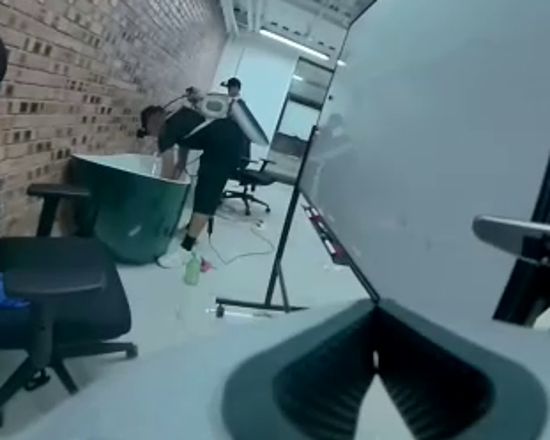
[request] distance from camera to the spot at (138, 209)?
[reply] 4.7 ft
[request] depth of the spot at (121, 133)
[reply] 6.1 ft
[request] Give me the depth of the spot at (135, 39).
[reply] 4.8 ft
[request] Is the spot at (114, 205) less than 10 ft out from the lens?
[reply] yes
